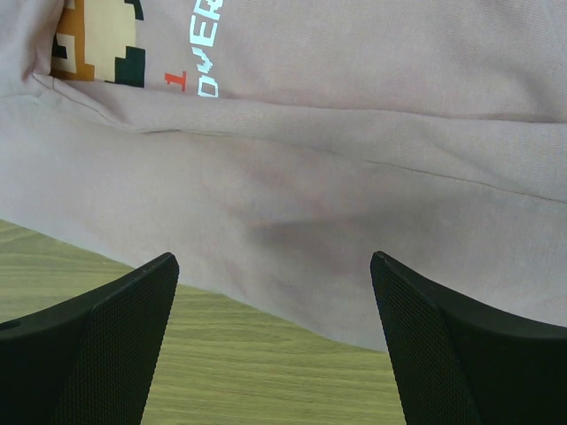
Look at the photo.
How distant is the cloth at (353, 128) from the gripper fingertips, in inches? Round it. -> 3 in, roughly.
